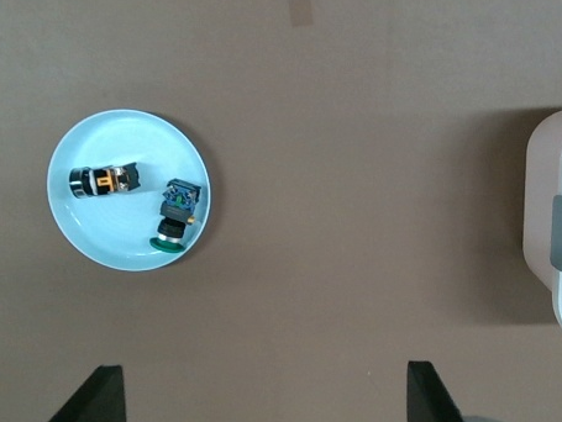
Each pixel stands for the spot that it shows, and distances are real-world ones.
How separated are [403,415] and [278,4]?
0.514 m

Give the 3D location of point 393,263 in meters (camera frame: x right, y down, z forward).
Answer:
(0.132, 0.061, 0.561)

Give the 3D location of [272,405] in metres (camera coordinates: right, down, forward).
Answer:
(-0.010, 0.245, 0.613)

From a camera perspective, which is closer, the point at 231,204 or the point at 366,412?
the point at 231,204

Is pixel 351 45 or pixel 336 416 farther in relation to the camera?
pixel 336 416

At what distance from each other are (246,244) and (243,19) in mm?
254

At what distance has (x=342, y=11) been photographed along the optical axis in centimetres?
50.1

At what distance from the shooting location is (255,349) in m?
0.598

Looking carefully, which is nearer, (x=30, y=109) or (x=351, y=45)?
(x=351, y=45)

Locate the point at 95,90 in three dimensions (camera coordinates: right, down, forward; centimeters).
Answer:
(-20.8, -13.5, 53.8)

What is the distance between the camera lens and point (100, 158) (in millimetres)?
552

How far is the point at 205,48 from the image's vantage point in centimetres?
51.9

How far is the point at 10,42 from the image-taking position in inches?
20.93

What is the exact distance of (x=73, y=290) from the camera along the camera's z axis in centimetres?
59.5

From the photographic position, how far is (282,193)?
21.68 inches

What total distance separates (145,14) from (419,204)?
1.215 ft

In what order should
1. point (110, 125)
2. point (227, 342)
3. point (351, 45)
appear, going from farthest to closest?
point (227, 342) > point (110, 125) > point (351, 45)

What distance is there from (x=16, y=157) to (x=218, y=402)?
0.385 meters

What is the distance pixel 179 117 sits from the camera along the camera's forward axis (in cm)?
53.9

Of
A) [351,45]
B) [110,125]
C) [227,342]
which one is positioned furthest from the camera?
[227,342]

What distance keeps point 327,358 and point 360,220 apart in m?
0.179

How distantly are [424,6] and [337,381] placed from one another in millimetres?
451

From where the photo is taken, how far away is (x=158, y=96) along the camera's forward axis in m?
0.535
